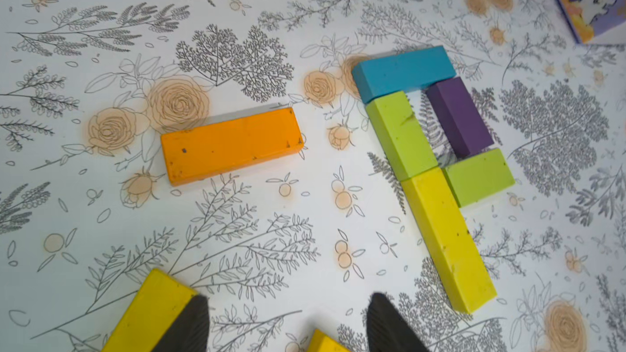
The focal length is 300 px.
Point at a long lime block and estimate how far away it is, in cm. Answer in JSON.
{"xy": [399, 134], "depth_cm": 22.3}
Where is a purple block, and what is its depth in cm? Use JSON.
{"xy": [459, 118], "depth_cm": 24.3}
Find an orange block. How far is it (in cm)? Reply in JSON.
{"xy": [230, 146], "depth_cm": 18.8}
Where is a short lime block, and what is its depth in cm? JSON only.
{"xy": [480, 175], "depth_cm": 23.1}
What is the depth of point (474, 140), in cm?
24.1
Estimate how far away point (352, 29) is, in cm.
26.1
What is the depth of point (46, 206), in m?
0.165
